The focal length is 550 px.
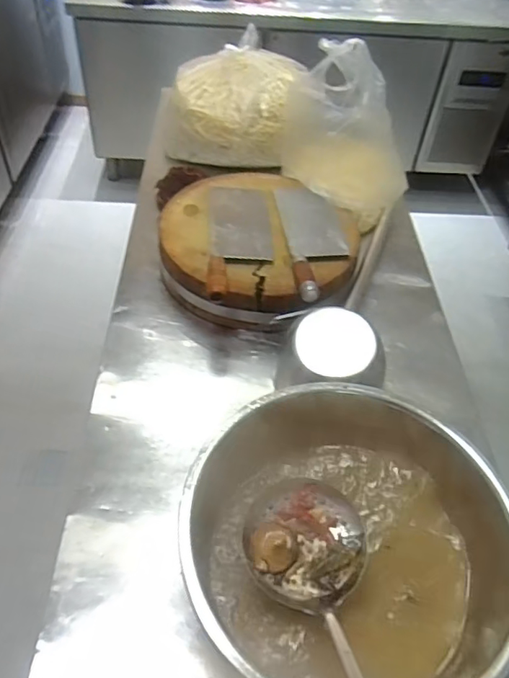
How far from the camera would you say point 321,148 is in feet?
3.546

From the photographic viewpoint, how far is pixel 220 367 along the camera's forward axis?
2.941 ft

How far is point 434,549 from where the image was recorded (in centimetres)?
64.7

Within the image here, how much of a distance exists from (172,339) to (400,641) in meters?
0.552

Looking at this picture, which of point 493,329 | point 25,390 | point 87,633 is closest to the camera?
point 87,633

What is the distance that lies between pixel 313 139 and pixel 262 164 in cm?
21.4

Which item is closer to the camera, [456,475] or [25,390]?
[456,475]

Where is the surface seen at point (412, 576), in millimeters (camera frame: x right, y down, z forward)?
(182, 273, 634)

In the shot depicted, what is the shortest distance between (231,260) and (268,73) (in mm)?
553

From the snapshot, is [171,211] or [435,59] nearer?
[171,211]

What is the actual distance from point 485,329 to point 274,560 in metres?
1.865

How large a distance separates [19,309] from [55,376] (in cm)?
34.2

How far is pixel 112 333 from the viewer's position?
924 mm

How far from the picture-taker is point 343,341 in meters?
0.795

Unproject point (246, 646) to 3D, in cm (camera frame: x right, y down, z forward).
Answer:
(-0.9, 31.6, 56.4)

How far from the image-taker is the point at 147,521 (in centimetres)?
70.7

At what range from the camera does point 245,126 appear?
3.870ft

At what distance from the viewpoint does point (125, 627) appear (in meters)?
0.650

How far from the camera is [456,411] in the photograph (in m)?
0.856

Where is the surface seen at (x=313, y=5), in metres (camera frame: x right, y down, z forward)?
(0.270, -1.518, 2.467)

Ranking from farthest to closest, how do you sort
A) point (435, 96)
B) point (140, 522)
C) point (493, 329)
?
point (435, 96)
point (493, 329)
point (140, 522)

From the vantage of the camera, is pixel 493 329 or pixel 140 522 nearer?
pixel 140 522

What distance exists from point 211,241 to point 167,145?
1.562 ft
